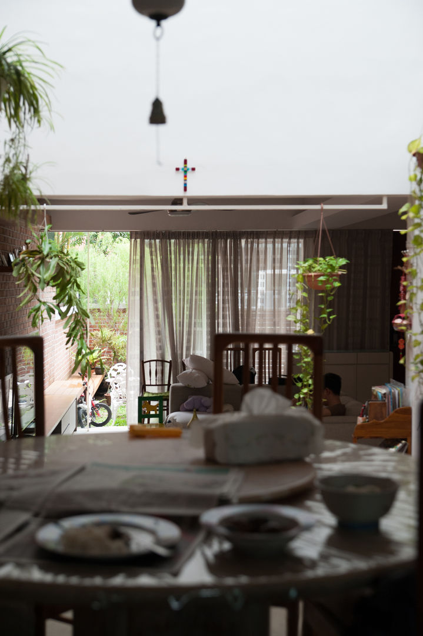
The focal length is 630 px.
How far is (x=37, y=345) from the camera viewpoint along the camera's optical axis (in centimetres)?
221

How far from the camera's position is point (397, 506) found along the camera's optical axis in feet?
4.34

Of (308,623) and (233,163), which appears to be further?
(233,163)

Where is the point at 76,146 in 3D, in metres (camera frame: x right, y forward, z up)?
(-0.78, 3.65, 1.00)

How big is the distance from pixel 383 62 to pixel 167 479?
10.6ft

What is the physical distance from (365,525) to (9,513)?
2.28ft

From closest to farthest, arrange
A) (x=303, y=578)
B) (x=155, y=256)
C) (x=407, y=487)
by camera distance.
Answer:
1. (x=303, y=578)
2. (x=407, y=487)
3. (x=155, y=256)

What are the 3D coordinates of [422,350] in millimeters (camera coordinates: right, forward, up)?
(1145, 3422, -178)

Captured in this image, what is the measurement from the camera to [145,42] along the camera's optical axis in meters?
3.69

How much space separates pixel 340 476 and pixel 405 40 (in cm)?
327

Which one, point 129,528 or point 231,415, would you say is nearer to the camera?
point 129,528

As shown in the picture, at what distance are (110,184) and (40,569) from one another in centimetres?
294

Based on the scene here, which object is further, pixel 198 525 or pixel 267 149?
pixel 267 149

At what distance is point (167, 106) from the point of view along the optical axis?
12.1 ft

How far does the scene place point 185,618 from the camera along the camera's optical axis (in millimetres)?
1532

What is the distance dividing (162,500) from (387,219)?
262 inches

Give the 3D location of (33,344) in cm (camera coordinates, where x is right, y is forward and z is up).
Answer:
(-62, 219, -9)

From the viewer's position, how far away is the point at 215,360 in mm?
2309

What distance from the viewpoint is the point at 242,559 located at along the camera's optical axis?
3.51ft

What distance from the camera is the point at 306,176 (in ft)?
12.2

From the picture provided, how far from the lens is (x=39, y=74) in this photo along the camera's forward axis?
3.63 m

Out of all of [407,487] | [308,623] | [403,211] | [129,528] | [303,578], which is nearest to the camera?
[303,578]

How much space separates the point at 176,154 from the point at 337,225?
3.91 meters
